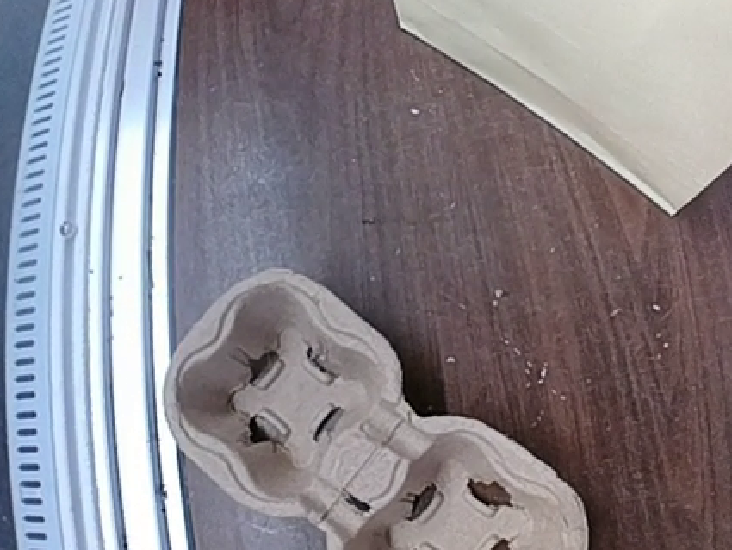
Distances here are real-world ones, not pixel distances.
The distance from the point at (x=443, y=195) to the point at (x=500, y=211) is 3.3 centimeters.
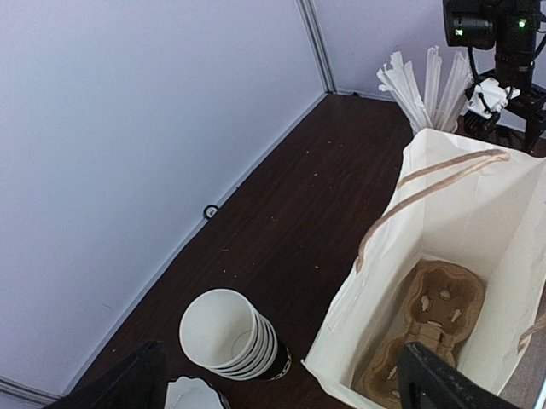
The distance from the point at (x=380, y=333) to the point at (x=308, y=234) is 22.8 centimeters.
